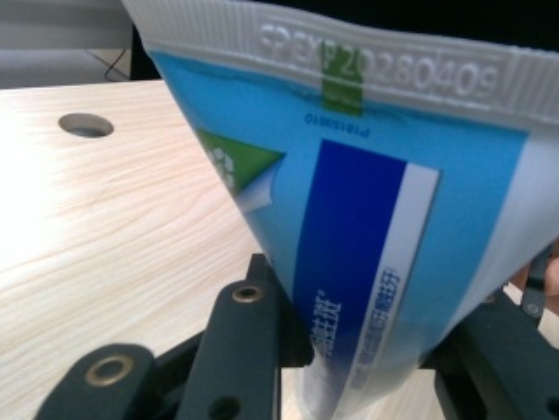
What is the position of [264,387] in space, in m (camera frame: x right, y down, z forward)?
(-0.002, 0.025, 0.053)

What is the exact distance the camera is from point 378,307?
0.203 ft

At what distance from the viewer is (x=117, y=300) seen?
0.846 ft

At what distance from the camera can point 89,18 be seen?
1.425 metres

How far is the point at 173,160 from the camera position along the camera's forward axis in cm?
40.6

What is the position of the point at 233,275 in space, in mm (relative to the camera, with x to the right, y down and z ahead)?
(-37, 53, 308)

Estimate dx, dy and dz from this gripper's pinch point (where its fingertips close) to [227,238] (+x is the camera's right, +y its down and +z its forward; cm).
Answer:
(-6.2, 1.8, 22.6)

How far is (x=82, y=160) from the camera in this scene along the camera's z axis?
359 millimetres

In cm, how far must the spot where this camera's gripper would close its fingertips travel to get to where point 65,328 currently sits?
19.7

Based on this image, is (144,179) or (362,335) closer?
(362,335)

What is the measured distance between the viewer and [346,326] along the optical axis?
67mm

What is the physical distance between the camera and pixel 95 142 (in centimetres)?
38.5

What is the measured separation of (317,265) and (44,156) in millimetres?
357

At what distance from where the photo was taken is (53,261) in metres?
0.265

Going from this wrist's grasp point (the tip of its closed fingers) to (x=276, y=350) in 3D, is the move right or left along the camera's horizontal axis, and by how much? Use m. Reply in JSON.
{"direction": "left", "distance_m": 0.018}

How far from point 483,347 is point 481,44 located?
0.046 meters

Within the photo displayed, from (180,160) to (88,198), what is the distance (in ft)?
0.365

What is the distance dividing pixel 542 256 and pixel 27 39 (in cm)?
162.5

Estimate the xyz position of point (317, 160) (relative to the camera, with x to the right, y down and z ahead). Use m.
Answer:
(0.005, -0.007, 0.053)

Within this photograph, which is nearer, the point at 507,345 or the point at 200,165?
the point at 507,345

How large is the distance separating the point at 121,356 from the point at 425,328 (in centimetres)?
5.1

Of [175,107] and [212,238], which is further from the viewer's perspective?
[175,107]

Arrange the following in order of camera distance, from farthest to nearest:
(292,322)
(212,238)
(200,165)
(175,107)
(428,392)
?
(175,107)
(200,165)
(212,238)
(428,392)
(292,322)

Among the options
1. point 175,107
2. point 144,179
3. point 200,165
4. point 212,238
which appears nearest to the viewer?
point 212,238

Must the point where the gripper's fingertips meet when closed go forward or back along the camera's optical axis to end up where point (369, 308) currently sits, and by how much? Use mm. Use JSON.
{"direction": "back", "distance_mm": 50}

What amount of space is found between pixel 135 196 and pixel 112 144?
83mm

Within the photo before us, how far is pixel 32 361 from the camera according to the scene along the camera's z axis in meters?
0.213
